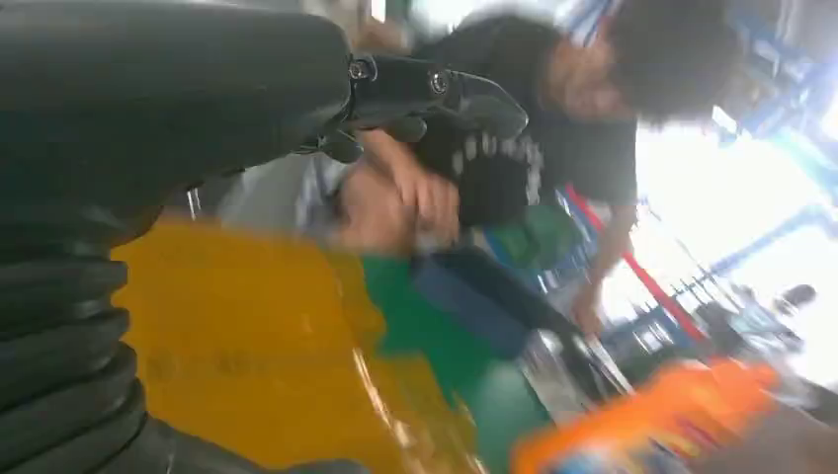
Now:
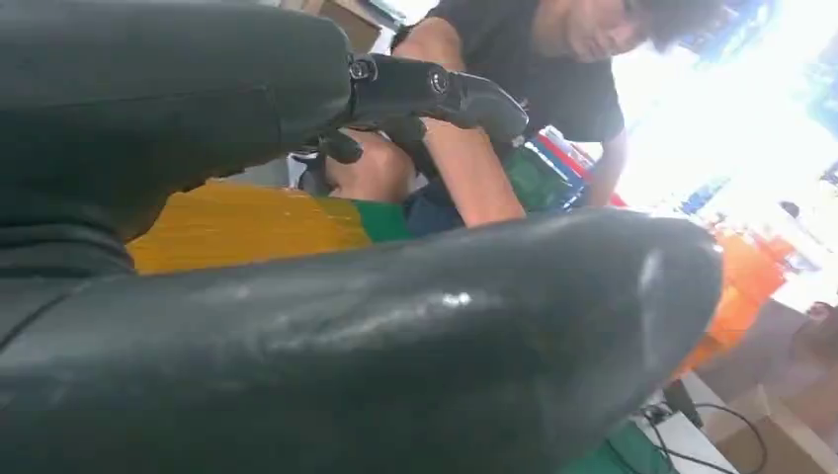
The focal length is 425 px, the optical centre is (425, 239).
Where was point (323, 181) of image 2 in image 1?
[335, 212]
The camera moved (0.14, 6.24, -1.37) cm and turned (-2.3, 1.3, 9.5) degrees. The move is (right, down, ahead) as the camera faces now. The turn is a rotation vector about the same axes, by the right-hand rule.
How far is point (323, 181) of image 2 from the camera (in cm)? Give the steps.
Match in image 1: (335, 212)
Lens distortion: small
Without the rotation = (335, 212) rotated by (2.3, -1.3, -9.5) degrees = (320, 211)
Shift in y = 211 - 181 = 30 px
Pixels from centre = 211 - 239 = -28 px
Depth = (focal length * move down - pixels from centre * move ahead) / shift = (425 * 6.24 - (-28) * (-1.37)) / 30 = (2652 - 38.36) / 30 = 2613.64 / 30 = 87.1 cm
